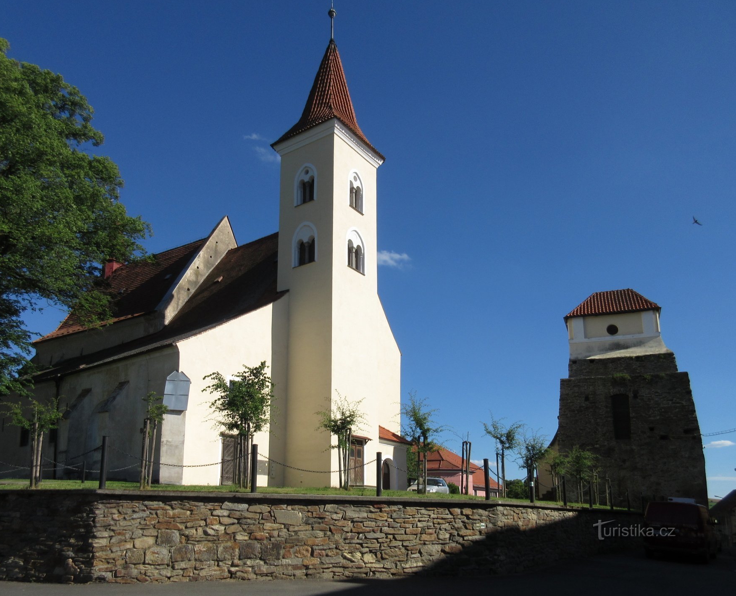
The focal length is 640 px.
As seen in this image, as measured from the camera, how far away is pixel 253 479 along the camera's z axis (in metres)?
12.5

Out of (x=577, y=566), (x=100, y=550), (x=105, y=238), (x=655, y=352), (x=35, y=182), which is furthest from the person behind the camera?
(x=655, y=352)

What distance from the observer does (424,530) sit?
44.9 feet

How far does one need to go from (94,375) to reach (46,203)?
7.34 metres

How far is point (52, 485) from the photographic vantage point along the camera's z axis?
49.5ft

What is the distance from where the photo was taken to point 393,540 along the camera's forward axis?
1324 cm

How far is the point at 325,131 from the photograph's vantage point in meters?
26.6

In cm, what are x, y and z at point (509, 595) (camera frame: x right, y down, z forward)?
(246, 517, 1112)

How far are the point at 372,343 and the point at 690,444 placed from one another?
18.4 m

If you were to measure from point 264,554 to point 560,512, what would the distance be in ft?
33.4

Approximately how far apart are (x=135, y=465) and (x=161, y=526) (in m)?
8.66

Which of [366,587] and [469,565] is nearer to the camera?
[366,587]

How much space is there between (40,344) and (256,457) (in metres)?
24.5

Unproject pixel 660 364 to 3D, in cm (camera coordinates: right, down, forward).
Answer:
(1601, 365, 3503)

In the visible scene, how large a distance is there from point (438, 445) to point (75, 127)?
18.4 metres

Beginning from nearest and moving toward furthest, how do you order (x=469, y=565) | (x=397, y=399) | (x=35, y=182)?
(x=469, y=565)
(x=35, y=182)
(x=397, y=399)

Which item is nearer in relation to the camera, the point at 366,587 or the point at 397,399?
the point at 366,587

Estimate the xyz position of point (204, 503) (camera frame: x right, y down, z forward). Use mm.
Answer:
(-2976, 3748, 11652)

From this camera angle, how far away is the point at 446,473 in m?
60.6

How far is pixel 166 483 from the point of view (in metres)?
18.8

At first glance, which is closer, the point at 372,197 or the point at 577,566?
the point at 577,566

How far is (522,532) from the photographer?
51.7ft

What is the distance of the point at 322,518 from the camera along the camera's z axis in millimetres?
12601
